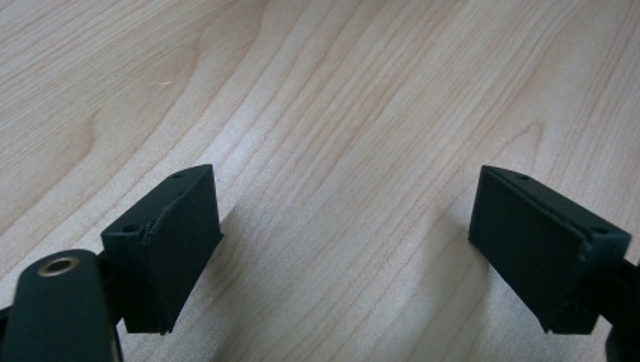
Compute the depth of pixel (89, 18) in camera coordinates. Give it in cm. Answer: About 14 centimeters.
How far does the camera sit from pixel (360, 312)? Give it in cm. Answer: It's 9 centimeters away.
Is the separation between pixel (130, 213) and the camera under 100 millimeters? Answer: Yes
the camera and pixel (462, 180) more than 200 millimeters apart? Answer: No
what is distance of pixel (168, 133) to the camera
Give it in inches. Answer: It's roughly 5 inches from the lens.
